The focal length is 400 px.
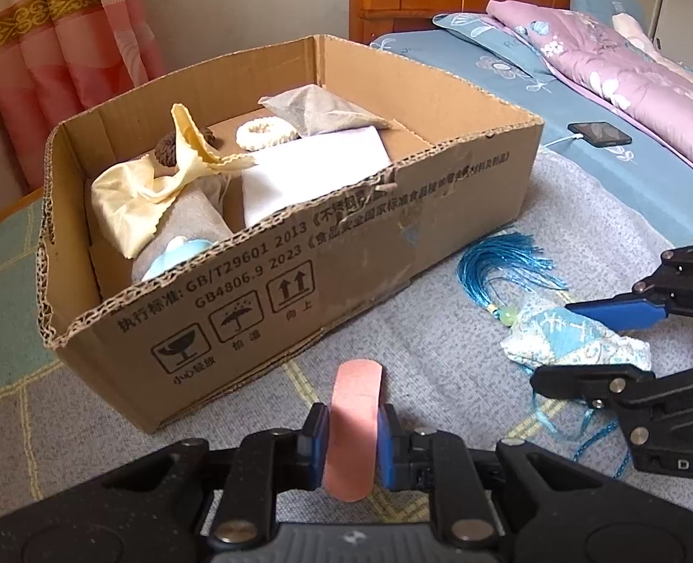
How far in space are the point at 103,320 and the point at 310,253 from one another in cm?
7.8

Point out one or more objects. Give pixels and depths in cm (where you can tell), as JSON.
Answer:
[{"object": "pink curtain", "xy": [61, 64], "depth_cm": 49.0}, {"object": "white folded cloth", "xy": [315, 172], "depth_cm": 24.5}, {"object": "phone", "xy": [599, 132], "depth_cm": 62.9}, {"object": "grey mesh bag", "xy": [315, 110]}, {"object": "pink strip", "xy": [352, 431], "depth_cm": 15.0}, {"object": "cardboard box", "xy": [336, 301], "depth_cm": 18.2}]

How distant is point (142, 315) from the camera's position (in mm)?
117

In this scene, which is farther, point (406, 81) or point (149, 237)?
point (406, 81)

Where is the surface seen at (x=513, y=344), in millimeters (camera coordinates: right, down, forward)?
(80, 29, 180)

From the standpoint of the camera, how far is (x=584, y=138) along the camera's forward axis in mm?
604

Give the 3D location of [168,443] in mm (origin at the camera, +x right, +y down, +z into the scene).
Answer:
(-80, 70, 156)

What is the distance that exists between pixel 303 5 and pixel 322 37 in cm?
93.5

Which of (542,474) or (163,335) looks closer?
(542,474)

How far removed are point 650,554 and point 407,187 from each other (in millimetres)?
147

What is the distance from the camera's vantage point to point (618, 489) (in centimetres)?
5.8

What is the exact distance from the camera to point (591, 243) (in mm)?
243

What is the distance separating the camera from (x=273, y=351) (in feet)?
0.577

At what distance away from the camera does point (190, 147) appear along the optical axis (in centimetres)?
17.5

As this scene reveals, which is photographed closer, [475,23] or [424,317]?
[424,317]

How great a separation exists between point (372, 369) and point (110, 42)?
745 mm

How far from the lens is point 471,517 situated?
5.9cm

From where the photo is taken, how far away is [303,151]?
26.0cm
